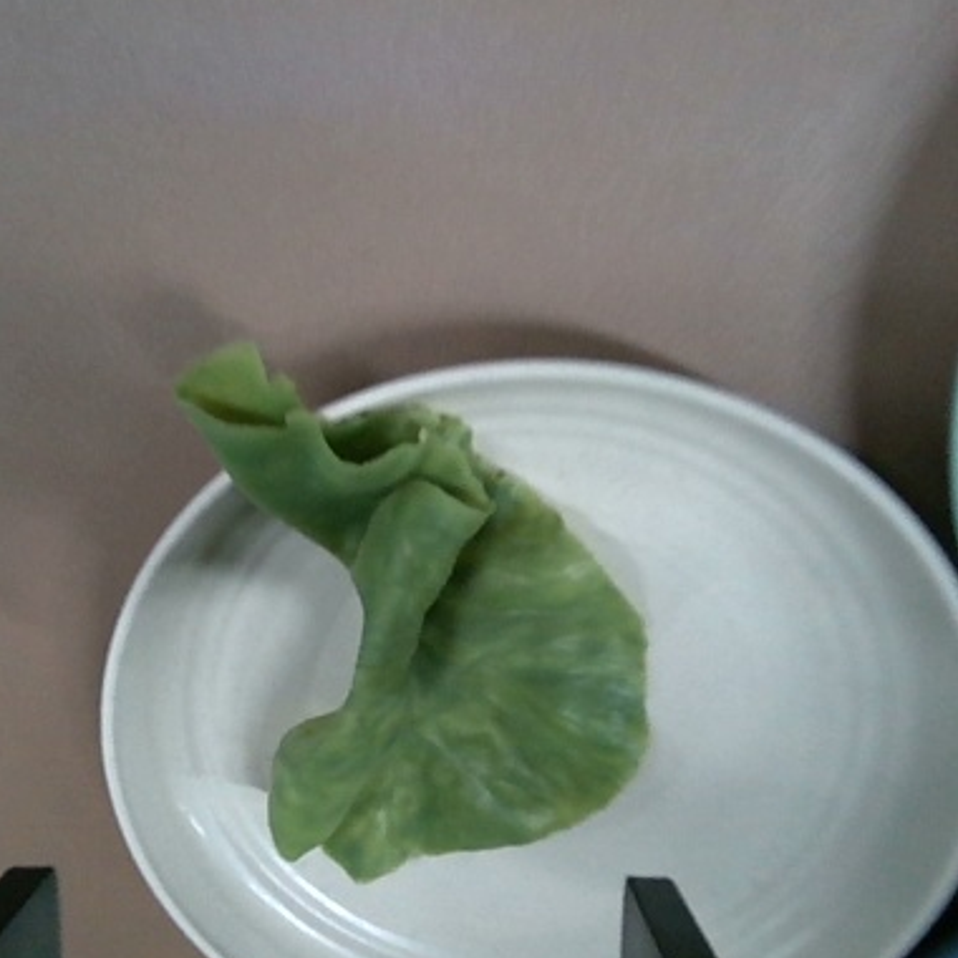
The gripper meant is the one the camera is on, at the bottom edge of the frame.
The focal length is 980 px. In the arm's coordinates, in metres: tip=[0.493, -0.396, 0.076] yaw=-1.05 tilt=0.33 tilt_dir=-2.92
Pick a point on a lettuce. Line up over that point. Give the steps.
Lettuce: pixel (460, 671)
Where the gripper would land: (388, 708)
Error right in the image ≈ 0.016 m
Error up in the image ≈ 0.010 m
Image right, in the arm's axes = (cos(yaw), sin(yaw)) = (cos(-1.05), sin(-1.05)) = (0.498, -0.867)
Image up, in the arm's axes = (-sin(yaw), cos(yaw)) = (0.867, 0.498)
Move = error right × image right + error up × image up = 0.016 × (0.498, -0.867) + 0.010 × (0.867, 0.498) = (0.017, -0.009) m
Target = tip + move = (0.493, -0.396) + (0.017, -0.009) = (0.510, -0.405) m
Length of the move = √(0.017² + (-0.009)²) = 0.019 m
Lined up to begin with (within 0.02 m)? 0.019 < 0.02, so yes
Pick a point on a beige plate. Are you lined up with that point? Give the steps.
Beige plate: pixel (800, 775)
Where the gripper would land: (388, 708)
Error right in the image ≈ 0.097 m
Error up in the image ≈ -0.018 m
Image right, in the arm's axes = (cos(yaw), sin(yaw)) = (cos(-1.05), sin(-1.05)) = (0.498, -0.867)
Image up, in the arm's axes = (-sin(yaw), cos(yaw)) = (0.867, 0.498)
Move = error right × image right + error up × image up = 0.097 × (0.498, -0.867) + (-0.018) × (0.867, 0.498) = (0.033, -0.093) m
Target = tip + move = (0.493, -0.396) + (0.033, -0.093) = (0.526, -0.489) m
Length of the move = √(0.033² + (-0.093)²) = 0.099 m
Lined up (within 0.02 m)? 0.099 ≥ 0.02, so no
